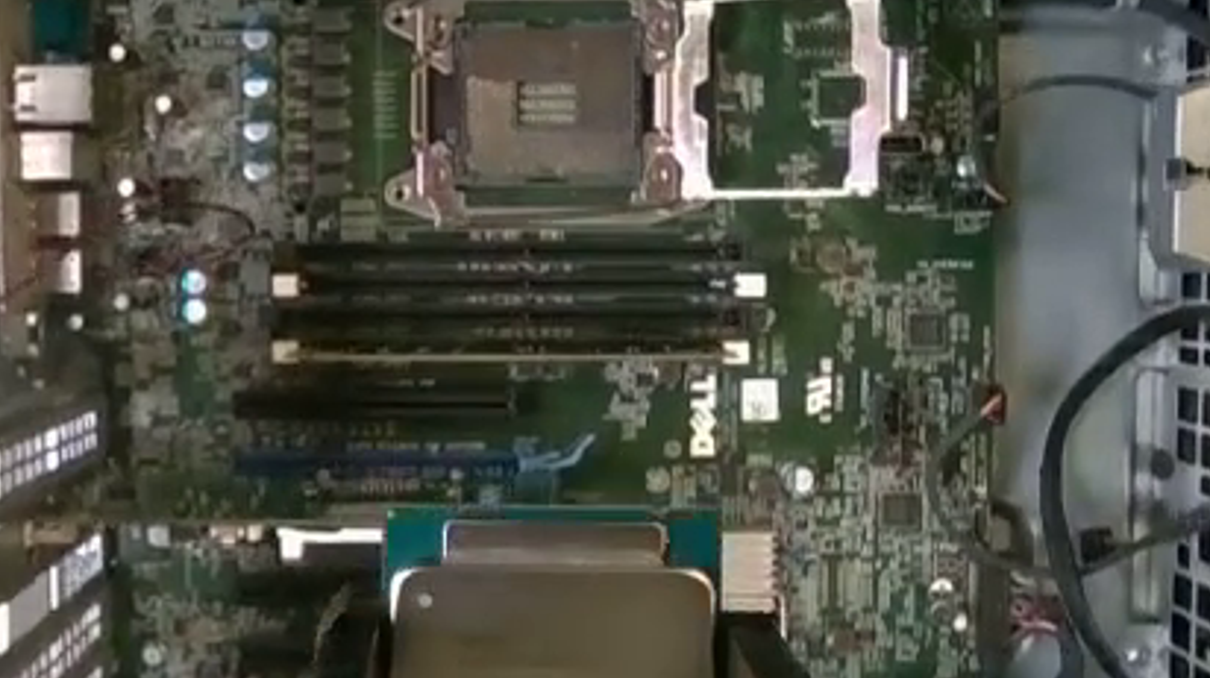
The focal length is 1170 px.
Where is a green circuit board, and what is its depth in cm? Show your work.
Location: (286, 86)
Edge pixels: (96, 294), (991, 261)
Span in pixels = sqrt((991 - 96)^2 + (294 - 261)^2) = 896 px
True span ≈ 28.7 cm
Depth = focal length * true span / span in pixels = 1170 * 28.7 / 896 = 37.5 cm
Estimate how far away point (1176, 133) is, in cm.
28.8
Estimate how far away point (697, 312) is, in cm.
36.9
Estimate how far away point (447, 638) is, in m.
0.155
